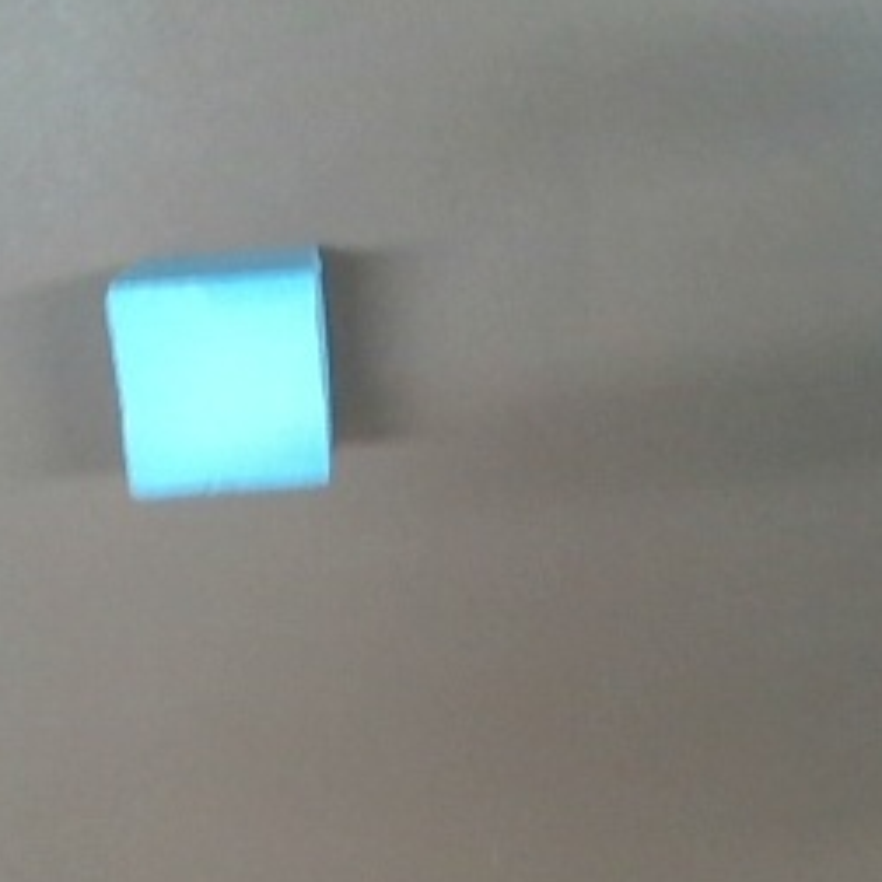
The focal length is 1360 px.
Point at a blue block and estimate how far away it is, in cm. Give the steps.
Pixel: (215, 334)
Edges: (118, 381), (328, 366)
Apparent size = √((328 − 118)² + (381 − 366)²) = 211 px
Physical size ≈ 6.0 cm
Distance from the camera = focal length × physical size ÷ apparent size = 1360 × 6.0 ÷ 211 = 38.7 cm
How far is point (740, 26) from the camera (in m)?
0.405
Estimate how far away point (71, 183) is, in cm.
42.5
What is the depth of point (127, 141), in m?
0.421
